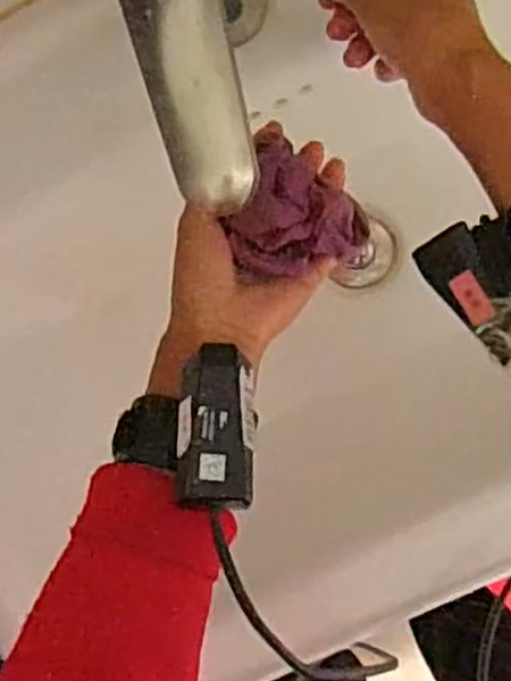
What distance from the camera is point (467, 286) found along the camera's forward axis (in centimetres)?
37.8

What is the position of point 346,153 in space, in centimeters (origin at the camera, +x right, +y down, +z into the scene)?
(7.5, -15.5, 68.1)

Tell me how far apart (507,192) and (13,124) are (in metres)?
0.368

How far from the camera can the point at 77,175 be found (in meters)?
0.603

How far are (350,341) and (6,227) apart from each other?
0.277 m

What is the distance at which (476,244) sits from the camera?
37.5 cm

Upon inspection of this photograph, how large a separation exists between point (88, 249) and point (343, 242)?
0.241 metres

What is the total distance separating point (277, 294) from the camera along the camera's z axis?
45.9 centimetres

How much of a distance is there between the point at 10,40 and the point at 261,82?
6.84 inches

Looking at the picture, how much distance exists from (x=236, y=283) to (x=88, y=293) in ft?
0.668

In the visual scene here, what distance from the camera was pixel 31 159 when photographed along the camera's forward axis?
59.5 centimetres

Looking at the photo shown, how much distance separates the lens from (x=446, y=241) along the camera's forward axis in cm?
38.3

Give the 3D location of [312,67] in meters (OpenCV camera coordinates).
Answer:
(0.040, -0.192, 0.578)

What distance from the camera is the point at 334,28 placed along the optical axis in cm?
44.9

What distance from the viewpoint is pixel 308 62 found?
574mm

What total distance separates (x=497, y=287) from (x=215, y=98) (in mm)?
148

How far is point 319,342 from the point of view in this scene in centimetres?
67.6

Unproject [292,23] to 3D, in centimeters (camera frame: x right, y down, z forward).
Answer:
(2.5, -21.6, 55.9)
